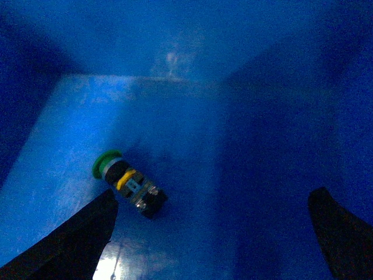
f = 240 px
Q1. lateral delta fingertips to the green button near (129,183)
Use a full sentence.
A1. The off-center distance of the green button near (129,183) from the gripper centerline is 68 mm to the left.

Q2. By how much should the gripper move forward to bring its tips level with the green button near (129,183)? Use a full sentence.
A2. The forward offset of the green button near (129,183) from the gripper's fingertips along the tool axis is 94 mm.

